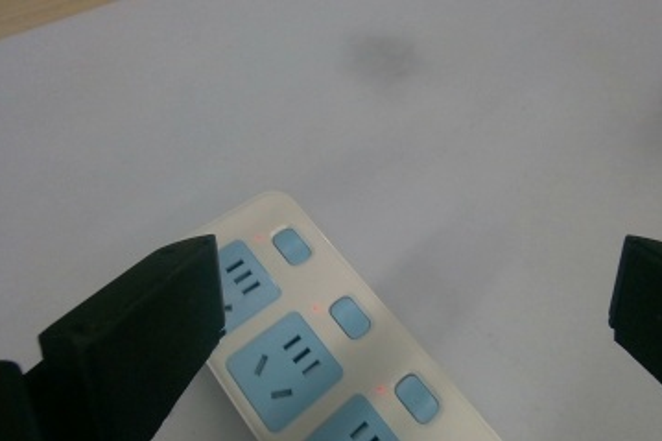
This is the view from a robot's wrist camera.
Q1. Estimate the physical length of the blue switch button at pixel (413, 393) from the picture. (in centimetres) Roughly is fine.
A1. In real life, the blue switch button at pixel (413, 393) is about 2 centimetres long.

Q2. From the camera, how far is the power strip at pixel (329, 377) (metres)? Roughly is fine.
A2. The range from the camera to the power strip at pixel (329, 377) is 0.16 metres.

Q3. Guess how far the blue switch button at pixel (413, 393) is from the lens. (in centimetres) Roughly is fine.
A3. Seen from the camera, the blue switch button at pixel (413, 393) lies at a depth of 16 centimetres.

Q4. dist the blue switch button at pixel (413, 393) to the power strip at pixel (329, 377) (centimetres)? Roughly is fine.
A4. The distance of the blue switch button at pixel (413, 393) from the power strip at pixel (329, 377) is about 4 centimetres.

